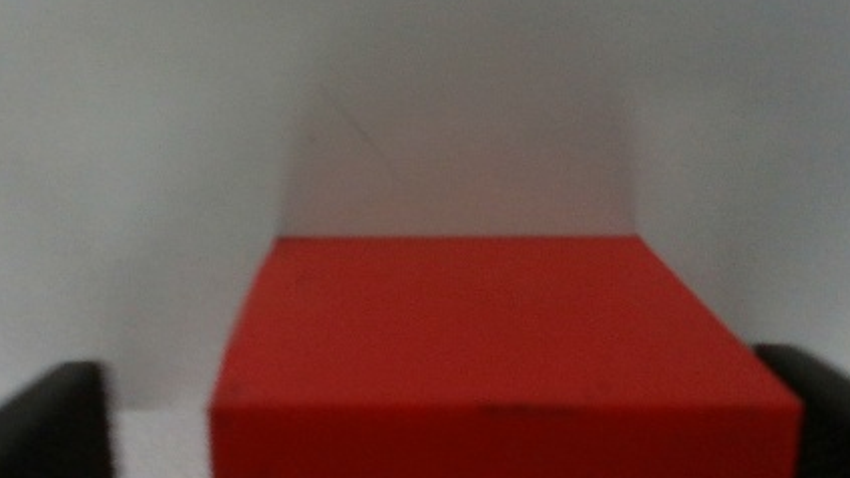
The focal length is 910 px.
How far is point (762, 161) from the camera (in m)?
0.12
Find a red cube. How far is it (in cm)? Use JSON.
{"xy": [499, 410], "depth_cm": 8.0}
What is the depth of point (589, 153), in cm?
12.3
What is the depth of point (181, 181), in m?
0.12
